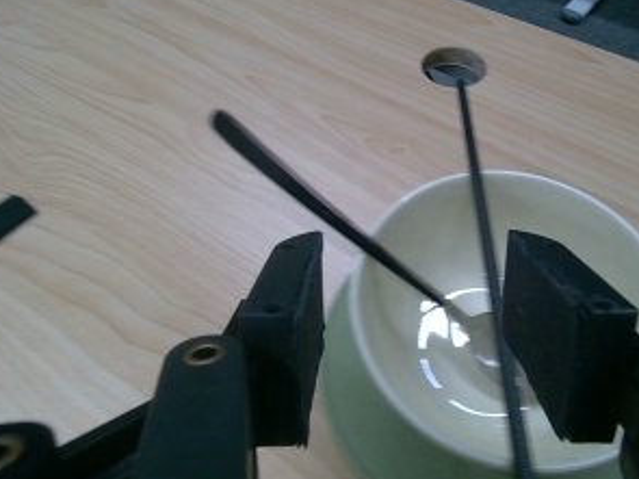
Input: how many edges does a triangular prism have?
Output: Nine edges
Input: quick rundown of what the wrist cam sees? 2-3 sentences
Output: A bowl with a cream inside and pale green outside sits on a light wood-grain table, with a dark-handled utensil resting in it. A thin black line runs from a round hole in the tabletop across the view over the bowl. Black gripper fingers show at the bottom and right, and a small dark object pokes in at the left edge.
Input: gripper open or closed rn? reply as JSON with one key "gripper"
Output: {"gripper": "open"}
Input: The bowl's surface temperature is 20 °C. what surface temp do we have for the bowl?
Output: 20 °C
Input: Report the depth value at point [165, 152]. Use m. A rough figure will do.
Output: 0.33 metres
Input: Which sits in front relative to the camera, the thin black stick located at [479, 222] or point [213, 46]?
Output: the thin black stick located at [479, 222]
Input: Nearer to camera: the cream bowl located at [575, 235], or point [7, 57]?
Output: the cream bowl located at [575, 235]
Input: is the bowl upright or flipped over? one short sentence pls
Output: The bowl is upright.
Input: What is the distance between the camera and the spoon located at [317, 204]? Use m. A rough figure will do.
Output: 0.18 metres
